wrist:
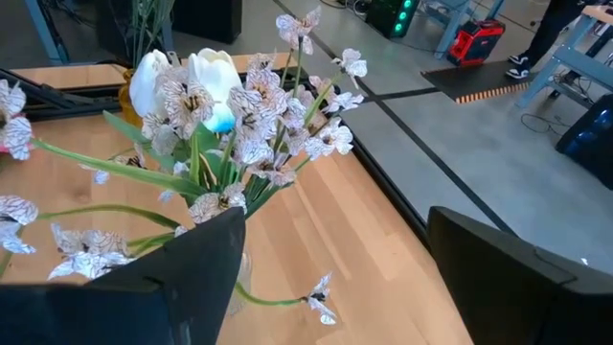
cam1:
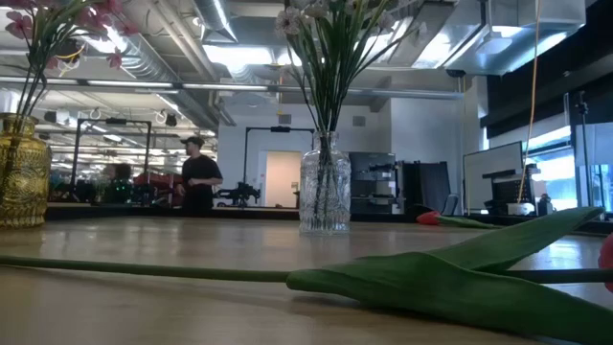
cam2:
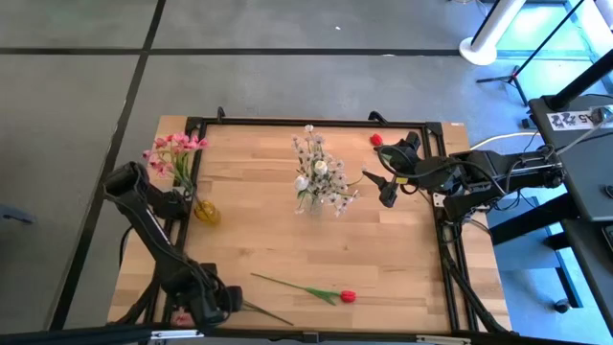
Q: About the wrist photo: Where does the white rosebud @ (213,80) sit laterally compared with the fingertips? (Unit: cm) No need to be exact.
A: 6 to the left
